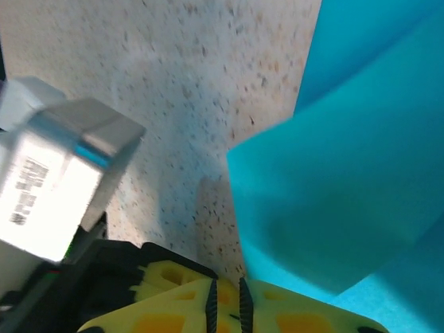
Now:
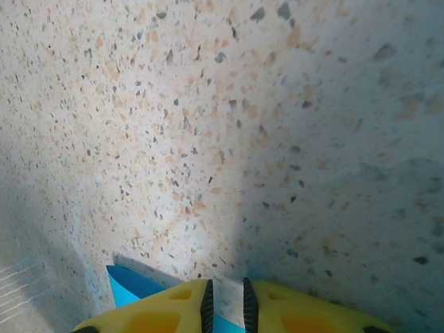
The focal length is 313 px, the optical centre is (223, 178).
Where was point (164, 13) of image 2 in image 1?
out of view
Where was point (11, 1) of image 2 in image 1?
out of view
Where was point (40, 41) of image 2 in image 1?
out of view
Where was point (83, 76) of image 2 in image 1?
out of view
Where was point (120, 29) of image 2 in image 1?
out of view
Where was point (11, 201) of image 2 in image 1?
out of view
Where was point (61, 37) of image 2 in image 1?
out of view
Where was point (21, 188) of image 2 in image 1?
out of view
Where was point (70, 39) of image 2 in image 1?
out of view
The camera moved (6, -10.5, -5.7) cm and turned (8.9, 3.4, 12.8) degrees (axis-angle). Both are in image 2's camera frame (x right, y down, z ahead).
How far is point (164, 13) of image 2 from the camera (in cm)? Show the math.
Same point in image 1: out of view, so can't triangulate
Depth by eye ≈ 8.9 cm
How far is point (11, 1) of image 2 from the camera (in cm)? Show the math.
Same point in image 1: out of view, so can't triangulate
Depth by eye ≈ 15.4 cm
